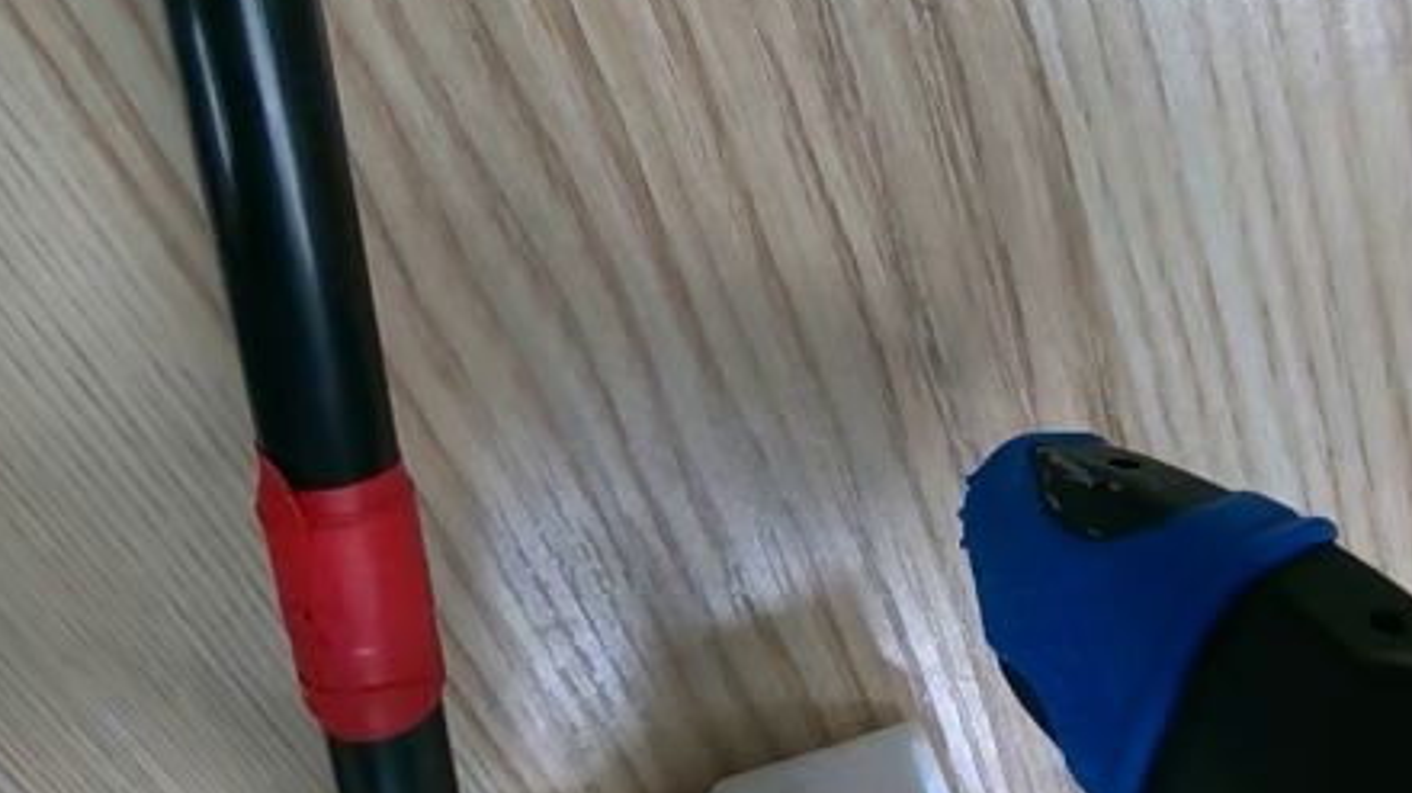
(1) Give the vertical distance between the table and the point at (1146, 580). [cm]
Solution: 4.6 centimetres
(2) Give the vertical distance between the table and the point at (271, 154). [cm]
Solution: 2.3 centimetres
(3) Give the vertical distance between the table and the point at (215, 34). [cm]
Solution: 2.2 centimetres
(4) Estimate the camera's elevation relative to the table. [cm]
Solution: 11.8 centimetres
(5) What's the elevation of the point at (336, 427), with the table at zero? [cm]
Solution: 2.4 centimetres
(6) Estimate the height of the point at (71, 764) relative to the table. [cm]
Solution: 0.0 centimetres
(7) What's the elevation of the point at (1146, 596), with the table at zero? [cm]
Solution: 4.7 centimetres
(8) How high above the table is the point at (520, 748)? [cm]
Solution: 0.0 centimetres
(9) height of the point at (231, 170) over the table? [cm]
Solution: 2.3 centimetres
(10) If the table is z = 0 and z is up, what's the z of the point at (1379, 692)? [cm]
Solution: 6.5 centimetres
